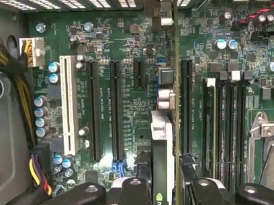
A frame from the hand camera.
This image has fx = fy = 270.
1. Tell me if the gpu at <163, 146> is nearer to the camera than 6 cm. True or false?
False.
2. Estimate depth: the surface at <140, 63>.
It's about 22.2 cm away.
3. Let me know the depth of the surface at <254, 115>.
23.5 cm, roughly.
4. Camera-to-surface at <85, 17> range?
It's 22.8 cm away.
5. Work out how far the surface at <148, 66> is from the camera's viewpoint.
It's about 23.2 cm away.
6. Estimate the distance that separates the gpu at <163, 146> and the surface at <17, 16>.
Roughly 17.2 cm in a straight line.
7. So how far away from us is the surface at <2, 157> in this picture?
I'd say 20.8 cm.
8. Find the distance between the surface at <41, 85> and the camera.
Roughly 23.9 cm from the viewpoint.
